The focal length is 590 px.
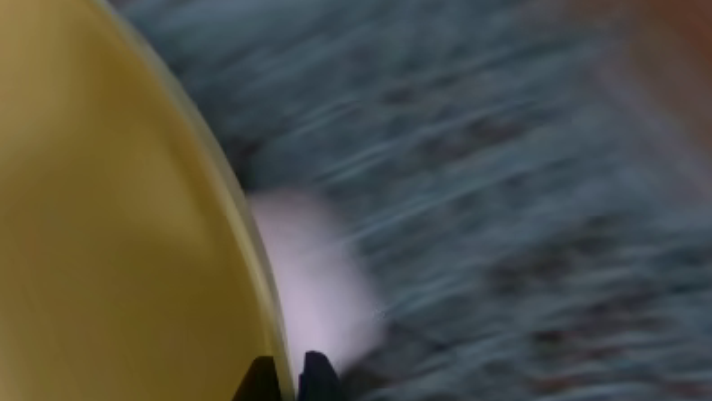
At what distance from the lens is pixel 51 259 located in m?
0.134

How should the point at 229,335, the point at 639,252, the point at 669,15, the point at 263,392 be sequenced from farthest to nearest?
the point at 669,15, the point at 639,252, the point at 229,335, the point at 263,392

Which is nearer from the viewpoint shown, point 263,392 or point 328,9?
point 263,392

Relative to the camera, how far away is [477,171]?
495 mm

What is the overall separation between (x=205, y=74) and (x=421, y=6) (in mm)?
217

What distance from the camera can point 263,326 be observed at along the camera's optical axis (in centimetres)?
12.4

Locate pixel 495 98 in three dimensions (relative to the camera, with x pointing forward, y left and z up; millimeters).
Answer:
(536, -121, 91)

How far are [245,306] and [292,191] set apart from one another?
1.041 ft

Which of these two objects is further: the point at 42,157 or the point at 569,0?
the point at 569,0

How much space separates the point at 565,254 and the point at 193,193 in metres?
0.407

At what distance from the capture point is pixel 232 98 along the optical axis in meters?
0.458

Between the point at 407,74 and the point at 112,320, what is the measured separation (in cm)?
42.4

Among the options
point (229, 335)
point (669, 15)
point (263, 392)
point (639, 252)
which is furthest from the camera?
point (669, 15)

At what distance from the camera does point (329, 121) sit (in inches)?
18.73

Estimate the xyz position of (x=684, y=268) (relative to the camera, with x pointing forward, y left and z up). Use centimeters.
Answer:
(50.9, -26.2, -5.5)

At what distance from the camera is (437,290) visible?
435 mm

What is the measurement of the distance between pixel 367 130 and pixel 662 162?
0.261 meters

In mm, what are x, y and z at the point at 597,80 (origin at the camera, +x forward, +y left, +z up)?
(569, -220, 112)

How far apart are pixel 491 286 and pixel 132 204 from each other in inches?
14.09

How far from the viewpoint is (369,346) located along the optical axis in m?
0.407

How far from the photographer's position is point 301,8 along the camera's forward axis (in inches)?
19.86

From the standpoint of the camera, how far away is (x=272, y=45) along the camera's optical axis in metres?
0.485

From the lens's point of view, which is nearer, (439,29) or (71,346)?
(71,346)
